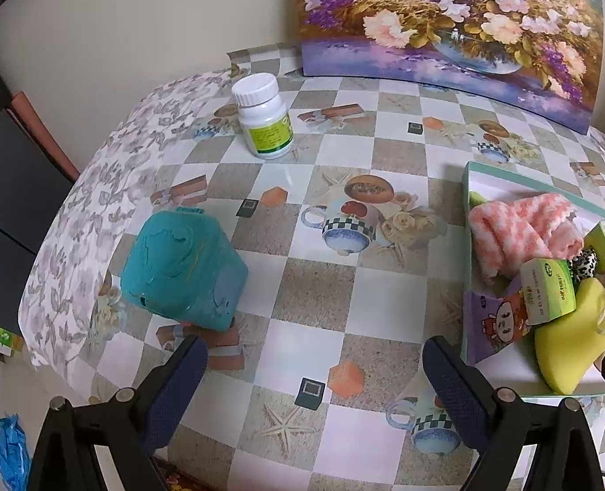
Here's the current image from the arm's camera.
the spot at pixel (x=208, y=279) z distance from camera: 181 mm
distance from camera to the white pill bottle near (x=264, y=116): 273 mm
nearest pick (the teal block near (x=182, y=273), the tray near (x=467, y=180)): the teal block
Euclidean distance the tray near (x=467, y=180) to the teal block near (x=182, y=273): 270 mm
the spot at pixel (x=243, y=389) camera distance: 207 mm
sensor-to-spot at pixel (x=284, y=74) distance: 463 mm
the spot at pixel (x=502, y=138) distance from lens: 295 mm
range to the spot at pixel (x=313, y=163): 318 mm
